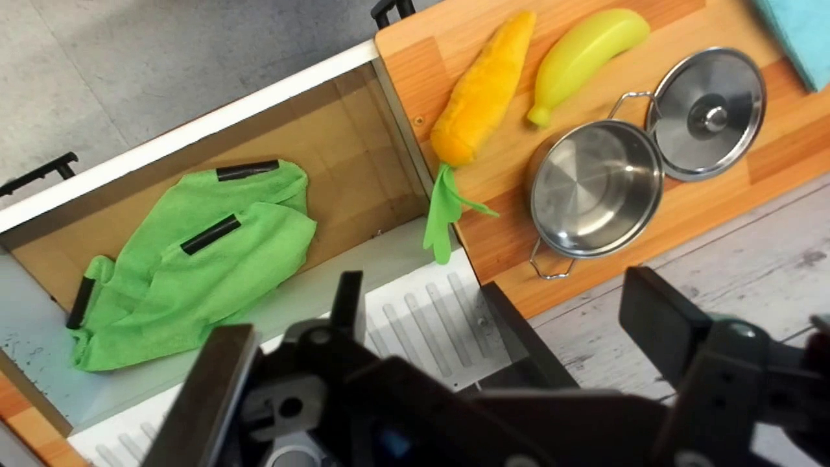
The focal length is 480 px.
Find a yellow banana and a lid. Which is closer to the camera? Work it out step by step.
Yellow banana: at (583, 61), depth ≈ 30.9 cm
Lid: at (710, 117), depth ≈ 35.6 cm
Compare the depths: 30.9 < 35.6
Answer: yellow banana
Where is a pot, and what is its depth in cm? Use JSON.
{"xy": [596, 189], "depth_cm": 35.3}
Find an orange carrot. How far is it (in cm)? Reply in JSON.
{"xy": [483, 91], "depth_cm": 29.9}
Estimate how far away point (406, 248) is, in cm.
39.7
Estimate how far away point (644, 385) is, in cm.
29.2
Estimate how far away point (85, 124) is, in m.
0.777
